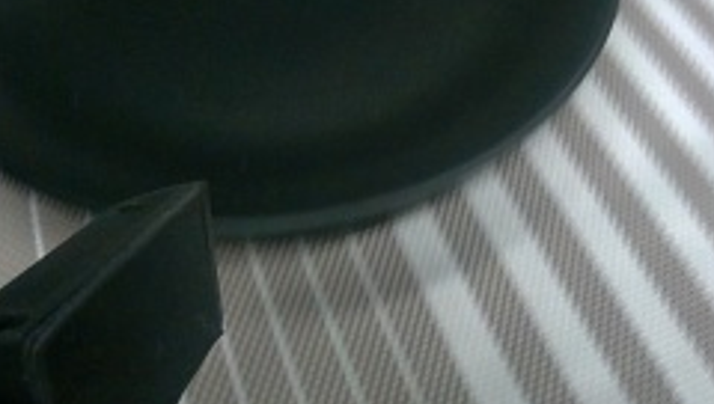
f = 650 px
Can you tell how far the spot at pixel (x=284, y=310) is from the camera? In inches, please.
roughly 6.9 inches
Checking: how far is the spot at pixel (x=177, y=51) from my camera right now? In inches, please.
roughly 8.6 inches
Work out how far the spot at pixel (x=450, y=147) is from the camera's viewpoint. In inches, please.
roughly 6.8 inches
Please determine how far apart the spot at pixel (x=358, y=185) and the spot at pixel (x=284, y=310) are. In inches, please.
roughly 1.5 inches
